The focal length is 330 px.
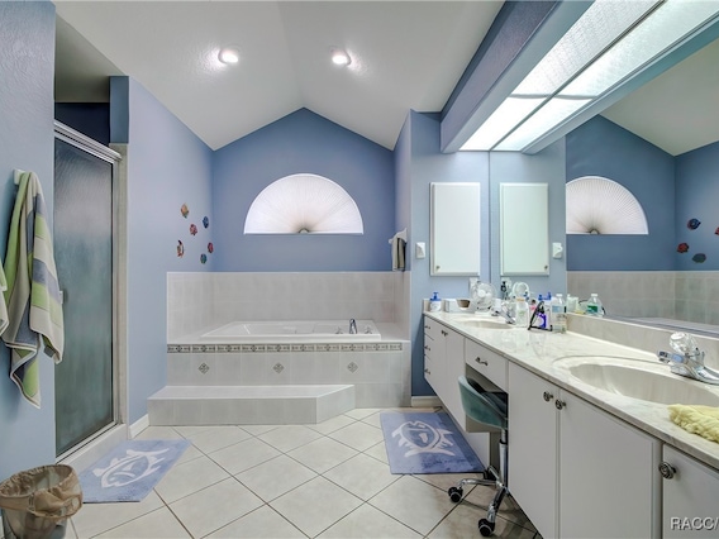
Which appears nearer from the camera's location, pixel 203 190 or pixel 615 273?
pixel 615 273

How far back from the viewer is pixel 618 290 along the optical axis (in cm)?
153

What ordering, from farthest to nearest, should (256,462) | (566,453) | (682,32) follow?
(256,462)
(682,32)
(566,453)

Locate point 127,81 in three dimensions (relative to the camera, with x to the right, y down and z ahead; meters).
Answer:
(-1.74, -1.41, 2.44)

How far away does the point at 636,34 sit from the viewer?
139 cm

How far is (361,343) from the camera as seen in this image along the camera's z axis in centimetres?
299

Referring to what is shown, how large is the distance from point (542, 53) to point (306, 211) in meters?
3.00

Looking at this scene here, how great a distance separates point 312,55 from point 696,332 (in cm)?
317

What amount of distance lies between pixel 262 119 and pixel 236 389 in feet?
9.90

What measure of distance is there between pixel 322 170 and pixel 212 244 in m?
1.62

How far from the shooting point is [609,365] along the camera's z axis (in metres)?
1.27

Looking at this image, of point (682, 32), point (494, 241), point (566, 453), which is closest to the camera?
point (566, 453)

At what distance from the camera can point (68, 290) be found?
203 centimetres

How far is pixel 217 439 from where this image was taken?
242 centimetres

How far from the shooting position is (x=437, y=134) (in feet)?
9.95

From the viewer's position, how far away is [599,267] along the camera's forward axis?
5.28ft

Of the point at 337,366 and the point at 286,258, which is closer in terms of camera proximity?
the point at 337,366

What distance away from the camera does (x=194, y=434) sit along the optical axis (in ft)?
8.20

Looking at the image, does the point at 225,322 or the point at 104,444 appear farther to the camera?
the point at 225,322

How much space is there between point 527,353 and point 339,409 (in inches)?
73.0

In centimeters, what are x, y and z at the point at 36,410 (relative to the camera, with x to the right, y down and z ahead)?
(-163, 71, 164)

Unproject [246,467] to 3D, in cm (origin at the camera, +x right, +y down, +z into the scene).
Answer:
(-72, 125, 207)

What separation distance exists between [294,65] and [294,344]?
2.68 m
